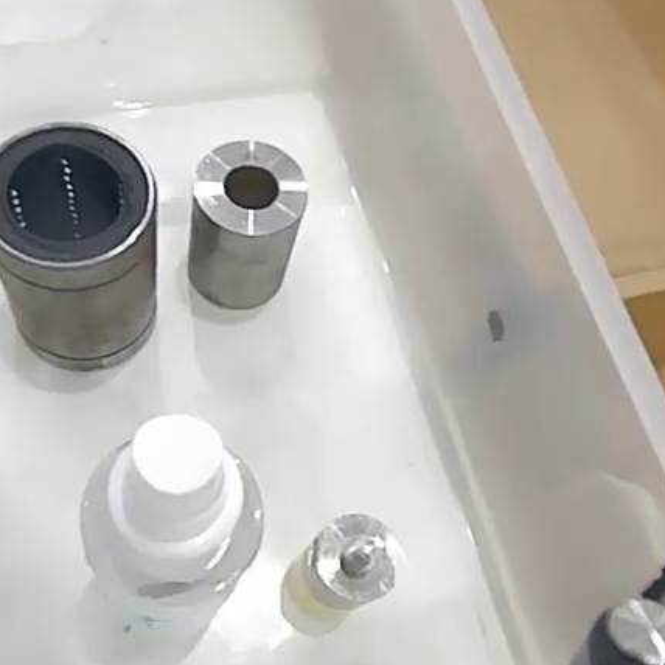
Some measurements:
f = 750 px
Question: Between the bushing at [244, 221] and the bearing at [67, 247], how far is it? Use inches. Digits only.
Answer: 2.3

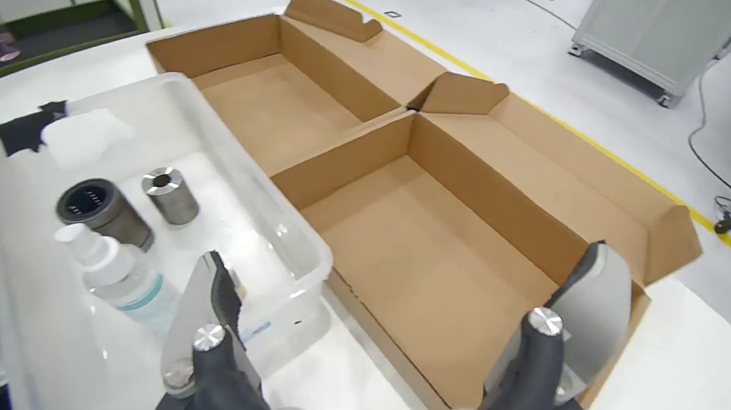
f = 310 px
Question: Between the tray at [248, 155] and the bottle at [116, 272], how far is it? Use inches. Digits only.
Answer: 5.1

